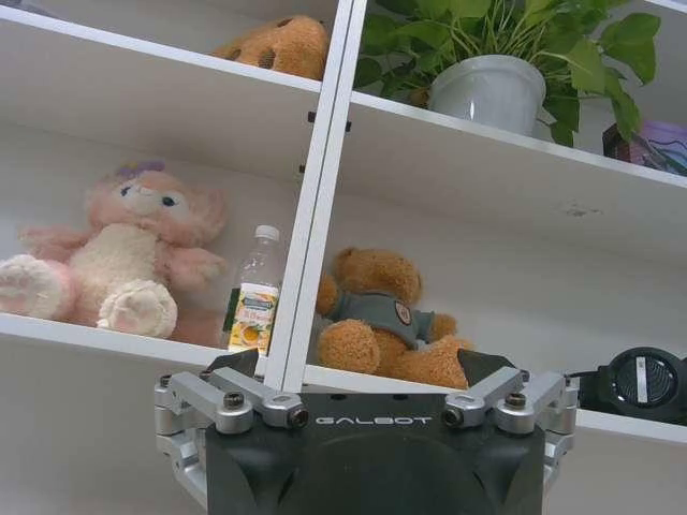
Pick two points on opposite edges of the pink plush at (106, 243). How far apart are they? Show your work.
Actual span ≈ 24.2 cm
Opposite edges: (23, 232), (224, 260)
Span in the image = √((224 − 23)² + (260 − 232)²) = 203 px
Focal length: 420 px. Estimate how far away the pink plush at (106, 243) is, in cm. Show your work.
Distance = focal length × actual span ÷ span in the image = 420 × 24.2 ÷ 203 = 50.1 cm
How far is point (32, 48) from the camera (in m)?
0.510
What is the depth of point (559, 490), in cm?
66.8
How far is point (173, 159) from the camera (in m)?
0.708
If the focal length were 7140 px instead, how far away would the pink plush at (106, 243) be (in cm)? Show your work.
Distance = focal length × actual span ÷ span in the image = 7140 × 24.2 ÷ 203 = 851.2 cm
